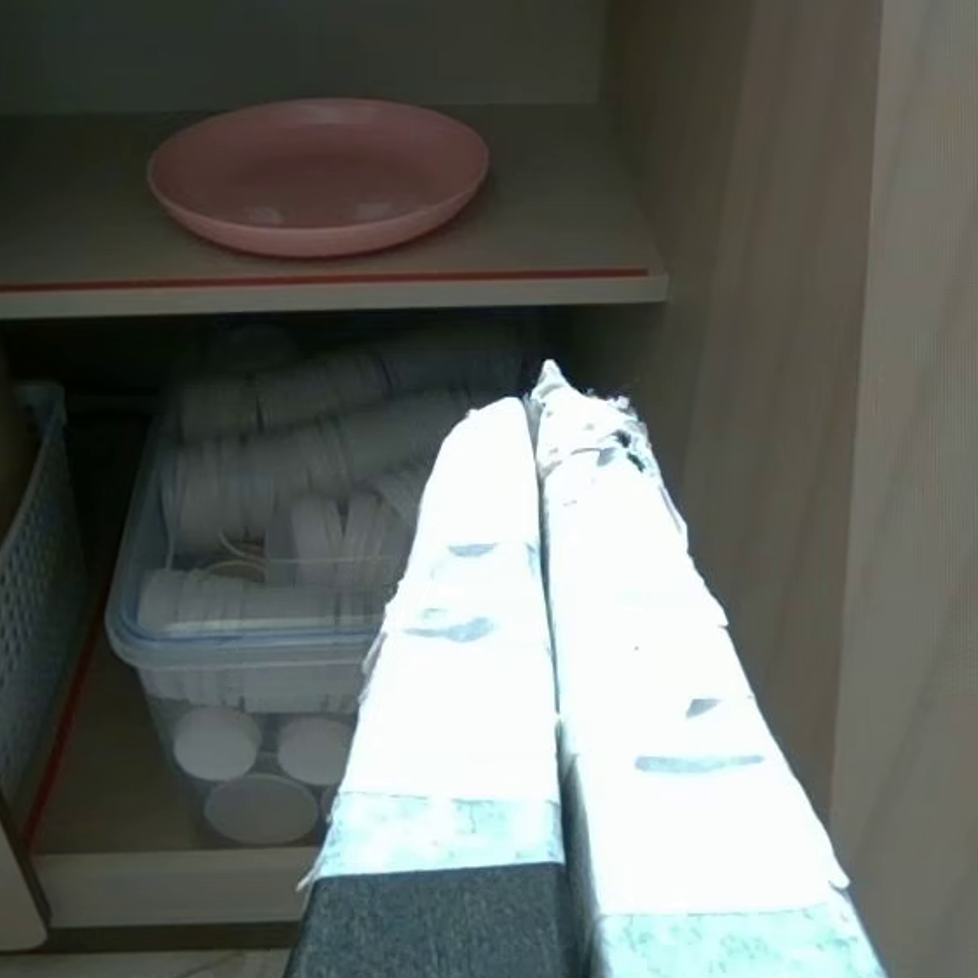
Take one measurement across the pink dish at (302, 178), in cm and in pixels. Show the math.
Real span: about 19.5 cm
Edges: (147, 178), (483, 178)
Span in pixels = 483 - 147 = 336 px
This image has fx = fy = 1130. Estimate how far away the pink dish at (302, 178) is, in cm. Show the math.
Distance from the camera = focal length * real span / span in pixels = 1130 * 19.5 / 336 = 65.6 cm
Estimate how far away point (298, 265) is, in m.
0.609
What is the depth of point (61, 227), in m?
0.655
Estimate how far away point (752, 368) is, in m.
0.463
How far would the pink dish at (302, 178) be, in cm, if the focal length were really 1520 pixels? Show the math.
Distance from the camera = focal length * real span / span in pixels = 1520 * 19.5 / 336 = 88.2 cm
